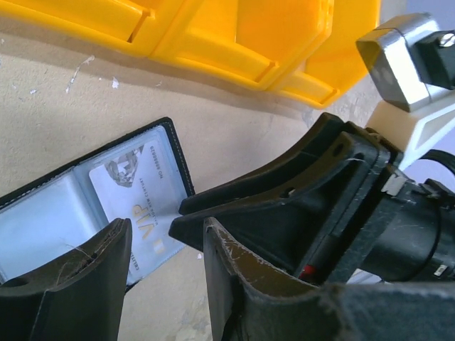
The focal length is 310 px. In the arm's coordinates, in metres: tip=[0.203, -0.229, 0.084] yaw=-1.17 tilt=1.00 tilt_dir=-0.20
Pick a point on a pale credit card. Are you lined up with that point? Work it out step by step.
Pale credit card: pixel (138, 197)
Where the gripper would land if it went straight down: (103, 207)
Error right in the image ~ 0.027 m
Error up in the image ~ 0.004 m
Image right, in the arm's axes = (cos(yaw), sin(yaw)) = (cos(-1.17), sin(-1.17)) = (0.390, -0.921)
Image up, in the arm's axes = (-sin(yaw), cos(yaw)) = (0.921, 0.390)
Move = error right * image right + error up * image up = 0.027 * (0.390, -0.921) + 0.004 * (0.921, 0.390) = (0.014, -0.023) m
Target = tip + move = (0.203, -0.229) + (0.014, -0.023) = (0.217, -0.252) m
Length of the move = sqrt(0.014**2 + (-0.023)**2) = 0.027 m
Lined up (within 0.02 m)? 0.027 >= 0.02, so no
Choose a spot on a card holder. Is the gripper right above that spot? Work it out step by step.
Card holder: pixel (126, 181)
Where the gripper would land if it went straight down: (103, 207)
Error right in the image ~ 0.016 m
Error up in the image ~ 0.016 m
Image right, in the arm's axes = (cos(yaw), sin(yaw)) = (cos(-1.17), sin(-1.17)) = (0.390, -0.921)
Image up, in the arm's axes = (-sin(yaw), cos(yaw)) = (0.921, 0.390)
Move = error right * image right + error up * image up = 0.016 * (0.390, -0.921) + 0.016 * (0.921, 0.390) = (0.021, -0.008) m
Target = tip + move = (0.203, -0.229) + (0.021, -0.008) = (0.224, -0.237) m
Length of the move = sqrt(0.021**2 + (-0.008)**2) = 0.022 m
Lined up (within 0.02 m)? 0.022 >= 0.02, so no
